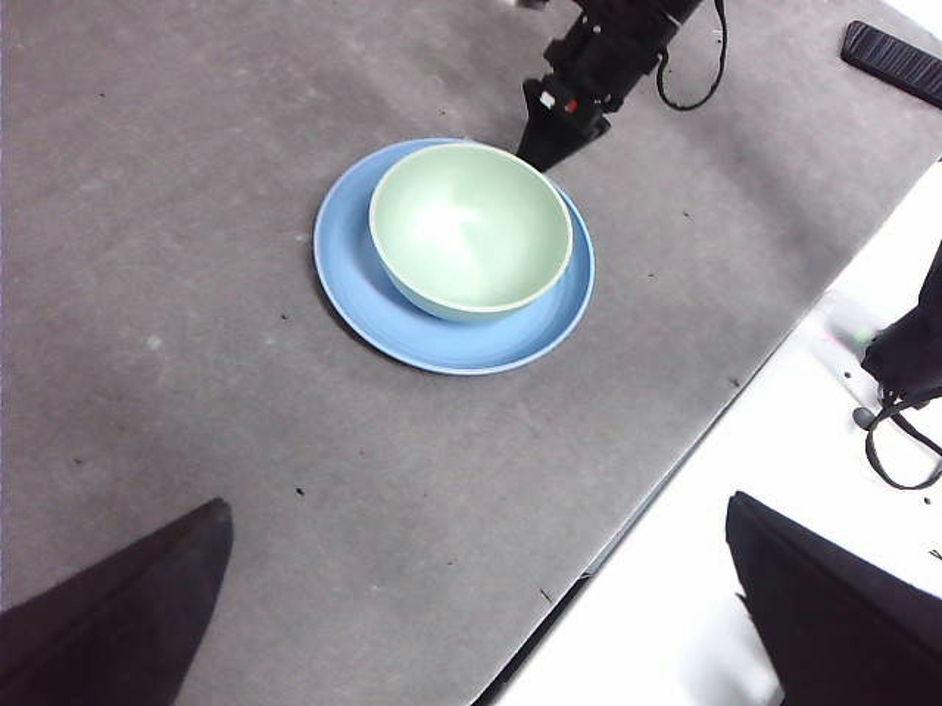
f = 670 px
the green bowl @ (468, 224) lateral displacement - 0.4 inches to the left
the blue plate @ (433, 344) L-R distance from jaws - 1.3 inches to the left
tool tip to the green bowl @ (468, 224) along axis - 15.8 inches
